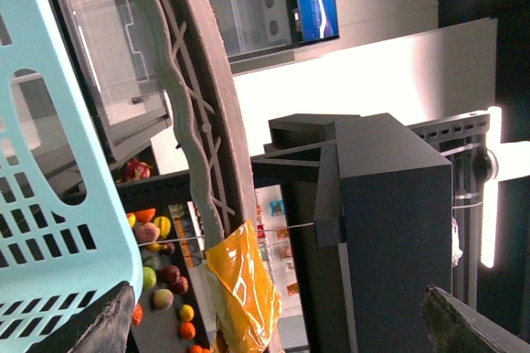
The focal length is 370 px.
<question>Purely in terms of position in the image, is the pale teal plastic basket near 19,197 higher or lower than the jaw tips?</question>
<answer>Higher.</answer>
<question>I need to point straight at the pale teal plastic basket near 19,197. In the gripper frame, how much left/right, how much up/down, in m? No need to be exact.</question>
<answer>0.19 m to the left, then 0.06 m down.</answer>
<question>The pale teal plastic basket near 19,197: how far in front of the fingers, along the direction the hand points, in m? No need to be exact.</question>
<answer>0.18 m.</answer>
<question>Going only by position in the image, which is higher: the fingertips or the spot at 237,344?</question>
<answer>The fingertips.</answer>
